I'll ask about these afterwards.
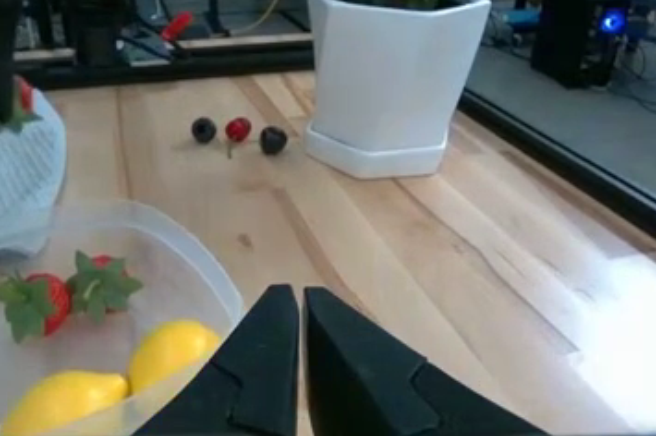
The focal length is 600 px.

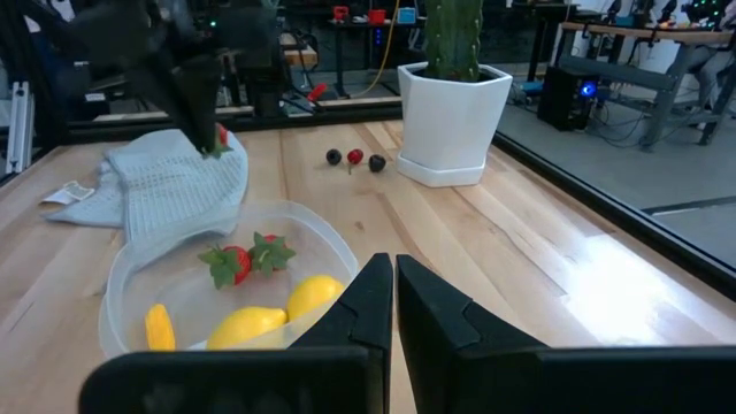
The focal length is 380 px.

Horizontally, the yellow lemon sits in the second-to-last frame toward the left.
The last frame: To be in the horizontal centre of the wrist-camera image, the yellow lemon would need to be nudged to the right.
